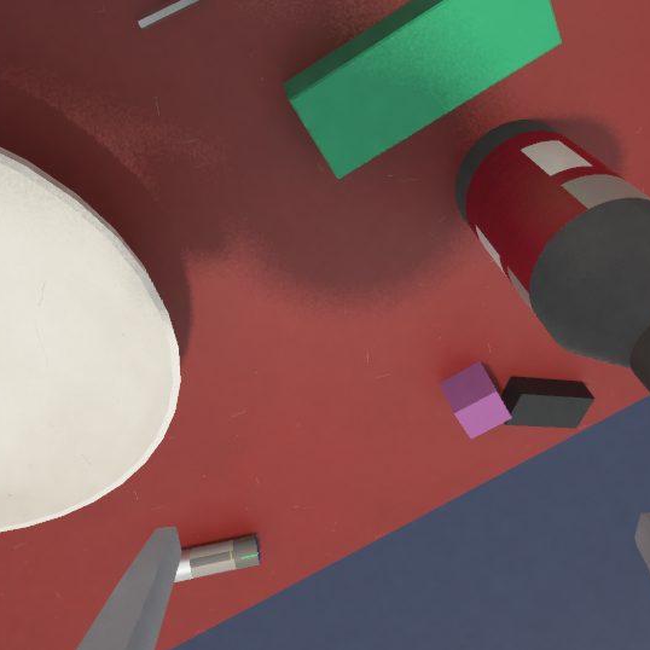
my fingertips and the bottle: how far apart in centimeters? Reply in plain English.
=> The Euclidean distance from the gripper fingertips to the bottle is 10.1 cm.
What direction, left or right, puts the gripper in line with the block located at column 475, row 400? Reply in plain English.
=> To center on the block located at column 475, row 400, the arm must translate right.
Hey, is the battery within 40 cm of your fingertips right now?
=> Yep.
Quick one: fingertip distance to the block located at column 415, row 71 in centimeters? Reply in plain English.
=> Distance from the claw tips to the block located at column 415, row 71 is estimated at 16.0 cm.
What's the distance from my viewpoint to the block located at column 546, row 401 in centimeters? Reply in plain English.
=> In this image, the depth of the block located at column 546, row 401 is roughly 34.8 cm.
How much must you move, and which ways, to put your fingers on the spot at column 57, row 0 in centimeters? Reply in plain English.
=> Measured from the fingertips in the gripper frame, the spot at column 57, row 0 lies 11.2 cm left, 11.3 cm up and 12.8 cm forward.
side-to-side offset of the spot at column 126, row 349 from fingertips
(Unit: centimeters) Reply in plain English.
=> Measured left/right from the fingertips, the spot at column 126, row 349 sits 11.5 cm left.
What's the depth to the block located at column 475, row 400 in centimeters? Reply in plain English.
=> Relative to the camera, the block located at column 475, row 400 sits at a depth of 32.2 cm.
